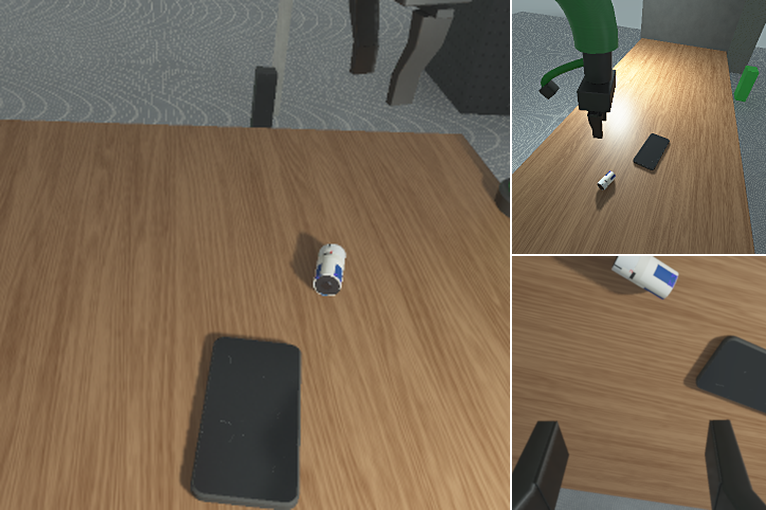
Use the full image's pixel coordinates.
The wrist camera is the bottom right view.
How far ahead along the tool axis is the phone from the TCP in centimetres? Reply in plain English. Estimated 18.6 centimeters.
How much does the wrist need to advance for the fingertips to be even with the battery in centimetres? Reply in plain English. 17.4 centimeters more.
Give me the side offset to the phone, measured from the fingertips. Give it in centimetres. Reply in plain English. 12.6 centimeters to the right, roughly.
